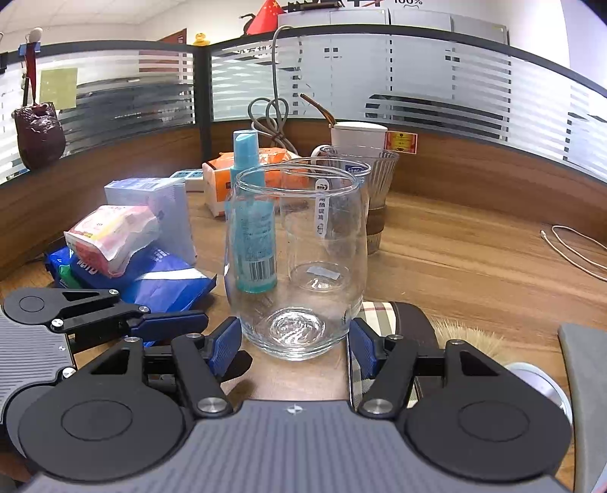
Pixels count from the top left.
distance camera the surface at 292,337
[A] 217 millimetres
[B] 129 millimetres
B
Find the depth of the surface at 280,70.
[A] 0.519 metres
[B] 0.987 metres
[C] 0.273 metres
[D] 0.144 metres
A
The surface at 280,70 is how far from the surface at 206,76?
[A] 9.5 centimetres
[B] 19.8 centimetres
B
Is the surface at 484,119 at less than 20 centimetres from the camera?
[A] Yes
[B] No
B
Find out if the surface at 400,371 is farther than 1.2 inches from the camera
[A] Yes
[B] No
A
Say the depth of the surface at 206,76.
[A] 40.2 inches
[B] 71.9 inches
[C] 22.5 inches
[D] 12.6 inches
C
